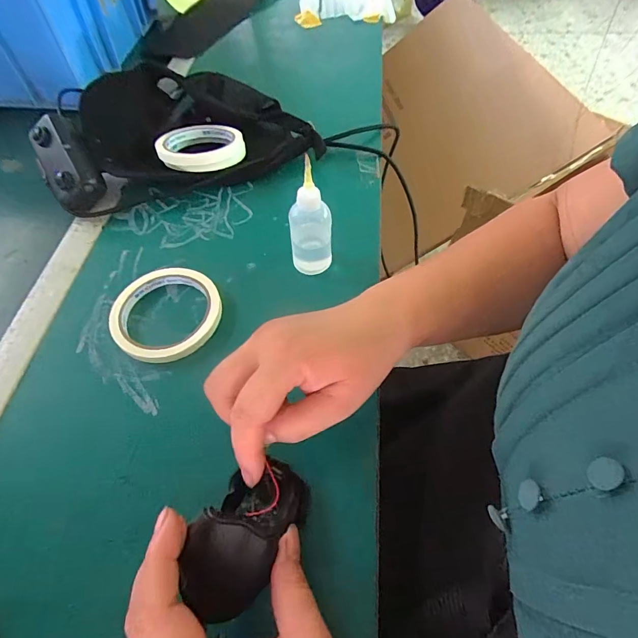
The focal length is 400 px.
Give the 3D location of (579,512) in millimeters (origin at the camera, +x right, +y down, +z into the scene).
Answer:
(100, 74, 152)

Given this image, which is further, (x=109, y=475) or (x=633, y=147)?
(x=109, y=475)

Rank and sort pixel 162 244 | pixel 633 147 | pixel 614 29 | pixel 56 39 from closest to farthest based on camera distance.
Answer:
pixel 633 147
pixel 162 244
pixel 56 39
pixel 614 29

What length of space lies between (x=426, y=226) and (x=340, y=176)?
0.850 meters

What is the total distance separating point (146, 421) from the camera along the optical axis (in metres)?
0.312

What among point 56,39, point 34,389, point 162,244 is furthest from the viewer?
point 56,39

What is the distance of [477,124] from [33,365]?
1214mm

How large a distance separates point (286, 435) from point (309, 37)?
725 mm

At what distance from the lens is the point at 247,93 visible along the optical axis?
1.605 ft

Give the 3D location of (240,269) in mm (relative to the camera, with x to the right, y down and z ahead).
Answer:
(-77, -49, 391)

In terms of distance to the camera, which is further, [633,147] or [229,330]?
[229,330]

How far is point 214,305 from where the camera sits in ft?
1.196

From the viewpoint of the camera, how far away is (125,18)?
63.5 cm

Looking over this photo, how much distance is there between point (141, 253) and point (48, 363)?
0.134 m

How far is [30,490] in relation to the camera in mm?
283

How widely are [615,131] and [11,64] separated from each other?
1121 millimetres

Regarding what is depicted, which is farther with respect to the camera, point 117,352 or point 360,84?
point 360,84

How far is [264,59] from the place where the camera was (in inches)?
27.44

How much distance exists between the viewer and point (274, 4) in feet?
2.324

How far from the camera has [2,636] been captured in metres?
0.235

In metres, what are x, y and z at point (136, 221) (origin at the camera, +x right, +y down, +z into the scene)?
(-0.200, -0.107, 0.432)

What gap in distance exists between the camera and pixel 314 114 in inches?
36.15

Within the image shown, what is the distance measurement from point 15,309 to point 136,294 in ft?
0.424
